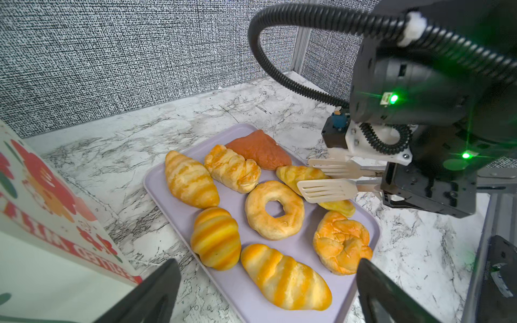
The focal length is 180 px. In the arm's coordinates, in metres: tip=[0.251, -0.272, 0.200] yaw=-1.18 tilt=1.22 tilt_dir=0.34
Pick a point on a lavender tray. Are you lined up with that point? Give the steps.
Lavender tray: pixel (234, 283)
Going straight down, the gripper lands at: (243, 315)
Gap right in the image ~ -0.015 m
Gap up in the image ~ 0.034 m
Image right, in the arm's axes = (cos(yaw), sin(yaw)) = (cos(-1.18), sin(-1.18)) = (0.381, -0.925)
Image up, in the arm's axes = (-sin(yaw), cos(yaw)) = (0.925, 0.381)
Move = gap right * image right + gap up * image up = -0.015 * (0.381, -0.925) + 0.034 * (0.925, 0.381) = (0.026, 0.027) m
New position = tip + move = (0.251, -0.272) + (0.026, 0.027) = (0.277, -0.245) m
Distance to move = sqrt(0.026**2 + 0.027**2) = 0.037 m
Lined up (within 0.02 m)? 0.037 >= 0.02, so no
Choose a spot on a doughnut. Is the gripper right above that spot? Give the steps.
Doughnut: pixel (273, 228)
Going straight down, the gripper lands at: (243, 315)
Gap right in the image ~ 0.039 m
Gap up in the image ~ 0.100 m
Image right, in the arm's axes = (cos(yaw), sin(yaw)) = (cos(-1.18), sin(-1.18)) = (0.381, -0.925)
Image up, in the arm's axes = (-sin(yaw), cos(yaw)) = (0.925, 0.381)
Move = gap right * image right + gap up * image up = 0.039 * (0.381, -0.925) + 0.100 * (0.925, 0.381) = (0.107, 0.002) m
New position = tip + move = (0.251, -0.272) + (0.107, 0.002) = (0.358, -0.270) m
Distance to move = sqrt(0.107**2 + 0.002**2) = 0.107 m
Lined up (within 0.02 m)? 0.107 >= 0.02, so no
